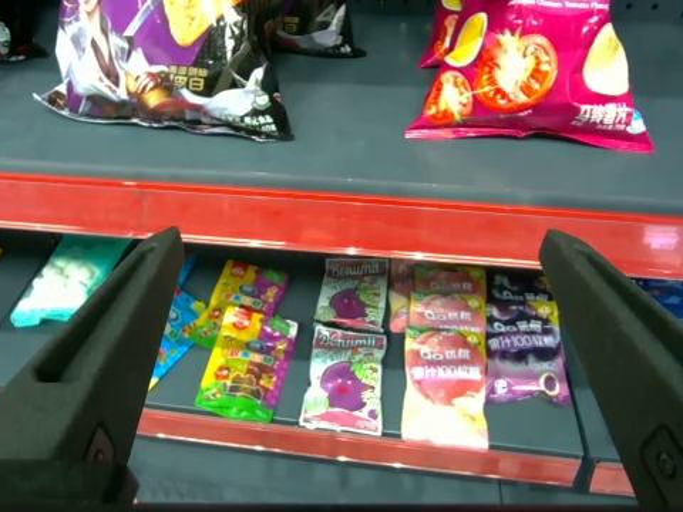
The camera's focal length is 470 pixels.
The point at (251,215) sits 0.30 metres from the camera.
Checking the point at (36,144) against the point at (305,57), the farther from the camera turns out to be the point at (305,57).
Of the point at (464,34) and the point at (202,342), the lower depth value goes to the point at (464,34).
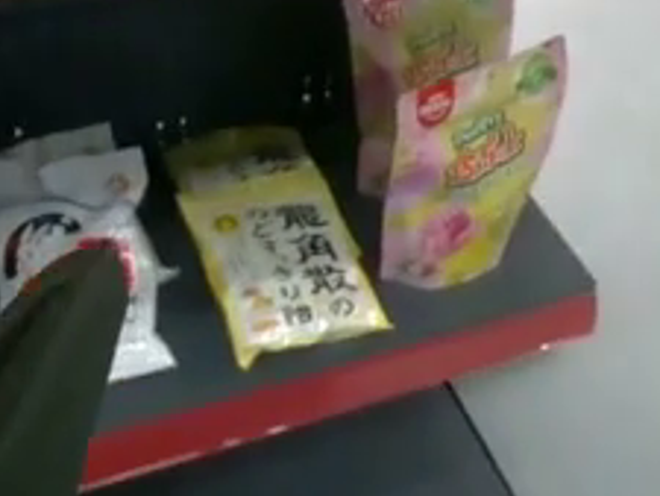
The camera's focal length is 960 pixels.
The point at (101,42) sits 0.86 metres from the camera.
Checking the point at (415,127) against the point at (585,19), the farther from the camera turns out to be the point at (585,19).
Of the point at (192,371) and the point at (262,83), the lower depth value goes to the point at (192,371).
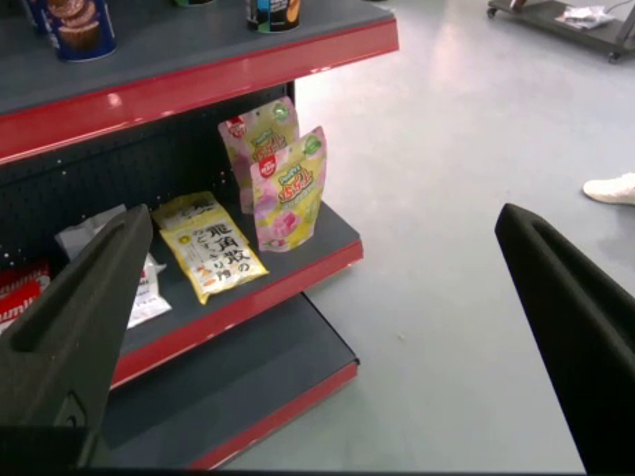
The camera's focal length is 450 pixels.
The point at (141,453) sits 0.99 metres from the camera.
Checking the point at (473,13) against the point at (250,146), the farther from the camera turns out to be the point at (473,13).
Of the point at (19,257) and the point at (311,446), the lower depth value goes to the point at (19,257).
